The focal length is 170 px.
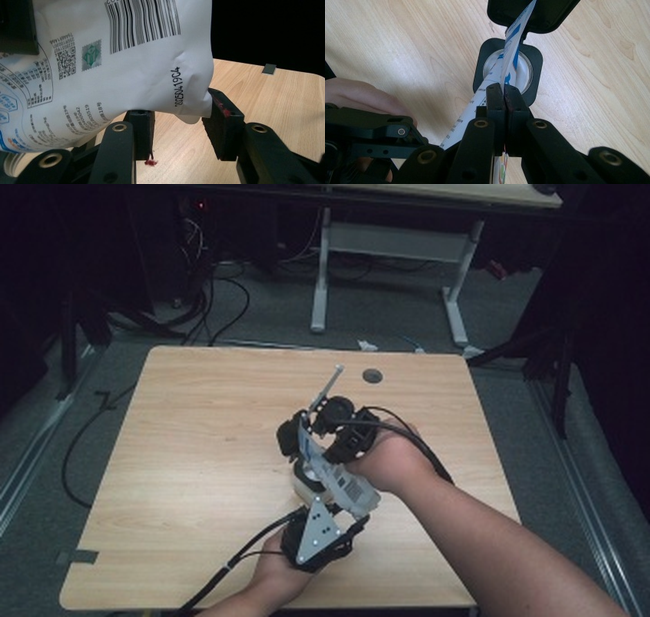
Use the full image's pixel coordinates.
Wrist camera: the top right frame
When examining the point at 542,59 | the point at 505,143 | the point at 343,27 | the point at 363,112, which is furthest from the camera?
the point at 343,27

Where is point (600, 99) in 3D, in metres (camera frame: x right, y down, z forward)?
(0.191, 0.012, 0.279)

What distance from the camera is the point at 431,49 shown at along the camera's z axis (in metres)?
0.26

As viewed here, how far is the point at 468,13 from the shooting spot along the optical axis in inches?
10.53

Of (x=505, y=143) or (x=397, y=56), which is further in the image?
(x=397, y=56)

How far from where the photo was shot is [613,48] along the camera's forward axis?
0.28 m

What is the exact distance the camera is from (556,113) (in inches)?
10.82

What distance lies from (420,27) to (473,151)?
262 millimetres

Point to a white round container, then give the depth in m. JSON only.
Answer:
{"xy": [524, 69], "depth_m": 0.195}

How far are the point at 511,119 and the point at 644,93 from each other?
32.9 centimetres

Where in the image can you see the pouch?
(512, 46)

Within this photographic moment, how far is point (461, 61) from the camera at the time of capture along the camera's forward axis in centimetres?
26.7

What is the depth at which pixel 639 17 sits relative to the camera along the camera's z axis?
0.925ft

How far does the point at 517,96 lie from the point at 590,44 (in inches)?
10.06

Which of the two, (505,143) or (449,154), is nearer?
(449,154)

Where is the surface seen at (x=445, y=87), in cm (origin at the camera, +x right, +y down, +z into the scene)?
(-6.6, -0.7, 26.5)

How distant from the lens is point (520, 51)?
0.620ft

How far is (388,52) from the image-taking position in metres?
0.26

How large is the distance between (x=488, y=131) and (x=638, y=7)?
369 mm
